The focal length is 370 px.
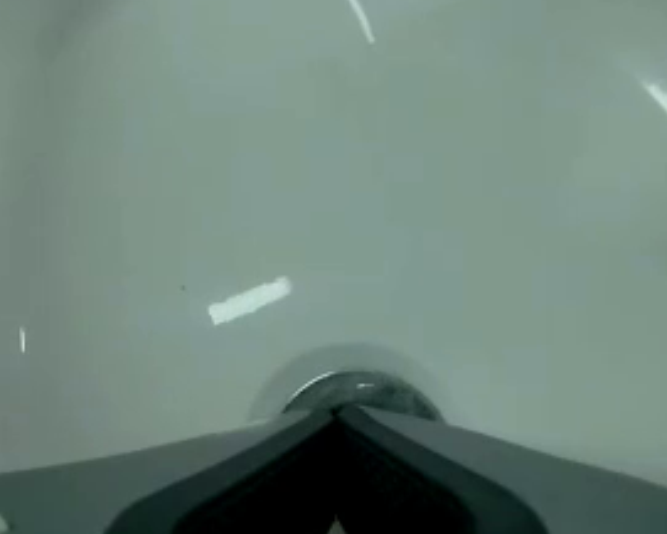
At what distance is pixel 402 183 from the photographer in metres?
0.174

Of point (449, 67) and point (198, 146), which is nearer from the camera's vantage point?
point (449, 67)

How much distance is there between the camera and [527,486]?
0.065 meters

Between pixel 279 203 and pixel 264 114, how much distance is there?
6.8 cm

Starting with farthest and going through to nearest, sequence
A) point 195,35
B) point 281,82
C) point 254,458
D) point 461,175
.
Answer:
point 195,35
point 281,82
point 461,175
point 254,458

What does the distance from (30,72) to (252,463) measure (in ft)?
1.601

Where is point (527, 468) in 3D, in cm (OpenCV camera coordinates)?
(4.2, 4.5, 7.1)

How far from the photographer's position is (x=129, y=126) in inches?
10.66

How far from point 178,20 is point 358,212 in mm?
290

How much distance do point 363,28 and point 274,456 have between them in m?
0.233

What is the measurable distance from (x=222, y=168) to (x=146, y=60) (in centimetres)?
18.2

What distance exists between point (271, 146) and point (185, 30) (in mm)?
191

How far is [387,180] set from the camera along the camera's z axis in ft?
0.583

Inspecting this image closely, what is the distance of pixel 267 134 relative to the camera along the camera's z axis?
0.710ft

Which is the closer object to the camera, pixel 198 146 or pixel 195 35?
pixel 198 146

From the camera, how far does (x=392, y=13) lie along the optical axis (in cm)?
20.0

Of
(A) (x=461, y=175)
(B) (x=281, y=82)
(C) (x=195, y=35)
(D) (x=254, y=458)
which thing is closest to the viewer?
(D) (x=254, y=458)

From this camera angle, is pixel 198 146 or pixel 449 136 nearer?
pixel 449 136

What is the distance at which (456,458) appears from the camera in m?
0.078

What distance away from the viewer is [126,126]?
0.891 feet

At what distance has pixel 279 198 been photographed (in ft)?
0.656

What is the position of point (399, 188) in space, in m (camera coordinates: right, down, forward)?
(0.032, -0.038, 0.175)

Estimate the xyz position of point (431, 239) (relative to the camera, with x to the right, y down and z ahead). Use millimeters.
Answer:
(44, -12, 164)
